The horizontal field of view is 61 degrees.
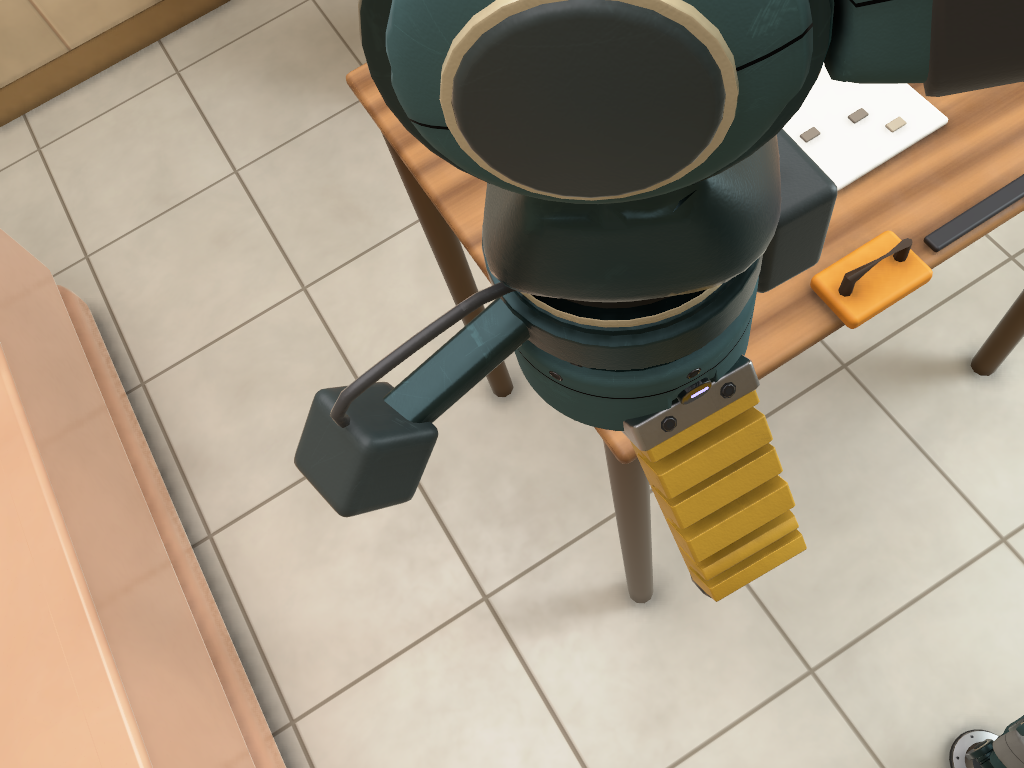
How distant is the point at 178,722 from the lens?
119.9 cm

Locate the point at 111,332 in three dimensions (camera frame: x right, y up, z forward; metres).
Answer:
(-0.894, 0.115, 1.945)

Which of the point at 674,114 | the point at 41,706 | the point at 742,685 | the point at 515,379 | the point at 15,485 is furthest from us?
the point at 515,379

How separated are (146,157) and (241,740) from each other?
144.8 cm

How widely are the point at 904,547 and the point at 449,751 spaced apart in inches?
33.52

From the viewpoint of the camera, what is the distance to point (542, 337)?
0.687 ft

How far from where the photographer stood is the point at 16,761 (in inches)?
41.53

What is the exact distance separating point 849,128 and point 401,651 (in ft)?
3.743

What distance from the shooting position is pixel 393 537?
1646 mm

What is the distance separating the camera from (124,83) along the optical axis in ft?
7.446

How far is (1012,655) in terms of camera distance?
4.603ft

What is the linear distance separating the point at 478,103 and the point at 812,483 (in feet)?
5.102

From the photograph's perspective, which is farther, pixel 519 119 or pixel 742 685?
pixel 742 685

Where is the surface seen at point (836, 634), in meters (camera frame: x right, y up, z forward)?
(0.542, -0.419, 1.456)

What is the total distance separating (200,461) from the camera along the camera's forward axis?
1776 mm

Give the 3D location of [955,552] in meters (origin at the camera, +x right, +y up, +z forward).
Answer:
(0.754, -0.286, 1.481)

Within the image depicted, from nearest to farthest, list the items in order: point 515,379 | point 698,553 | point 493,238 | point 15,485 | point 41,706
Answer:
point 493,238
point 698,553
point 41,706
point 15,485
point 515,379

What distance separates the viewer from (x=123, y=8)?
2.210 m

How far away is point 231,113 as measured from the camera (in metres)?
2.166

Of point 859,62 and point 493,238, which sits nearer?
point 859,62

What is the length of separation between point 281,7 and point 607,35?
8.069 feet

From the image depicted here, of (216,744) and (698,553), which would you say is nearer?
(698,553)

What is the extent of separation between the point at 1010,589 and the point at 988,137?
0.917 meters
